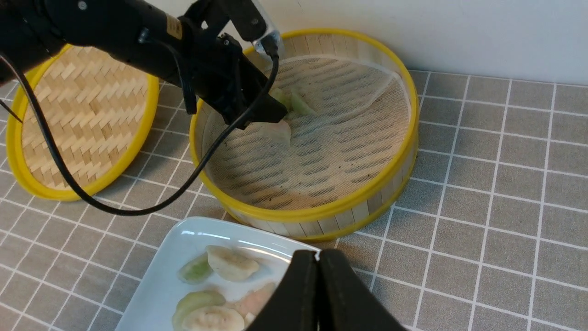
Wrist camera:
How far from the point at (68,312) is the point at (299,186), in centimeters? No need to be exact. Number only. 30
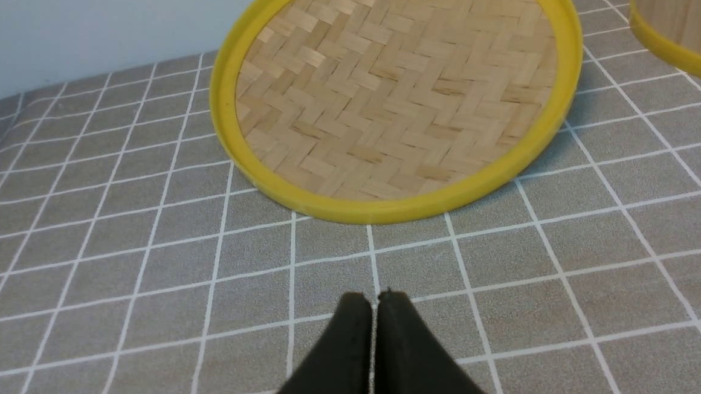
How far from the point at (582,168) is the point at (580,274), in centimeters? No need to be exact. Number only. 8
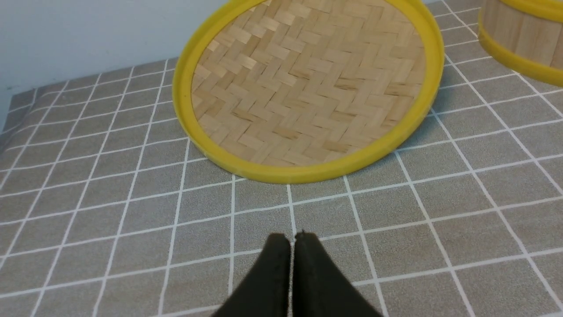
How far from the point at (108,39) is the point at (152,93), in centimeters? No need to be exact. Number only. 12
